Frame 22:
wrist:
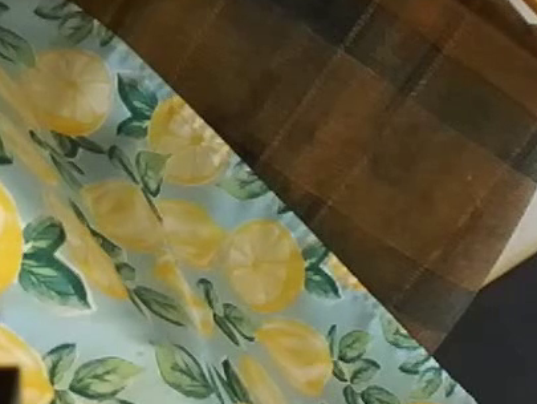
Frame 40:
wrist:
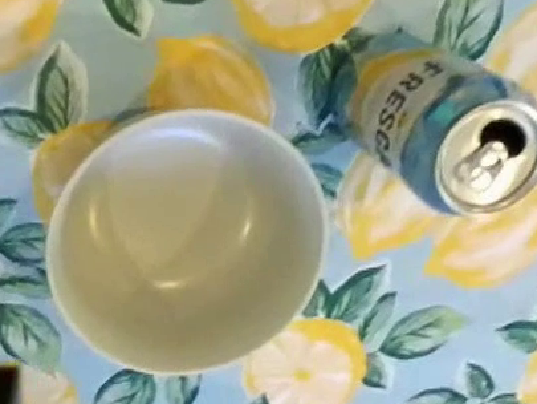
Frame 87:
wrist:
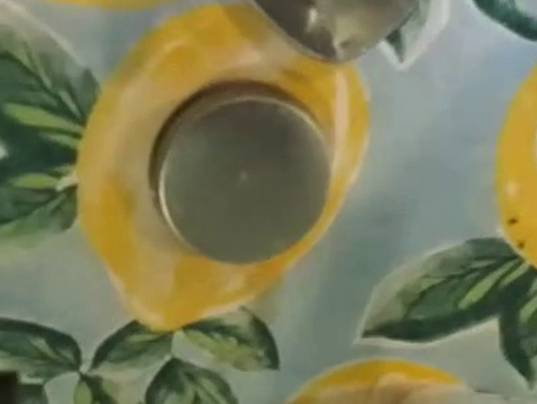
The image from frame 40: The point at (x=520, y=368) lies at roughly 66.4 cm from the camera.
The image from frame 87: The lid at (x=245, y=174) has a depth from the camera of 23.4 cm.
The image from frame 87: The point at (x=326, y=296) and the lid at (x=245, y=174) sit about 4.6 cm from each other.
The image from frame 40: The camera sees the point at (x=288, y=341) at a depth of 60.5 cm.
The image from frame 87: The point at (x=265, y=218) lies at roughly 23.8 cm from the camera.
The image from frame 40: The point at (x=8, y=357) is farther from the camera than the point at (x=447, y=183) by 9.5 cm.
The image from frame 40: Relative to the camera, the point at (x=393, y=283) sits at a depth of 61.2 cm.
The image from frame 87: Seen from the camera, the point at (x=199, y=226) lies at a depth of 23.6 cm.
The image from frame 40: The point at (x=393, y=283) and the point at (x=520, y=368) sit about 11.8 cm from each other.
